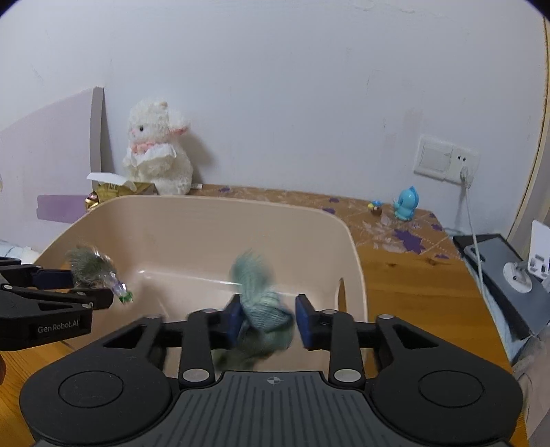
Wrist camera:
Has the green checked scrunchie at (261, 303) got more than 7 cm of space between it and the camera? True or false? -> true
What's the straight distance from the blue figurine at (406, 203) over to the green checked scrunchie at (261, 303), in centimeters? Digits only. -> 46.2
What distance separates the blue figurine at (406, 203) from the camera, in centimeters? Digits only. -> 47.6
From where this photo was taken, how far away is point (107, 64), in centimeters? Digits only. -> 43.7
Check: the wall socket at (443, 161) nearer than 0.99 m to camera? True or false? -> true
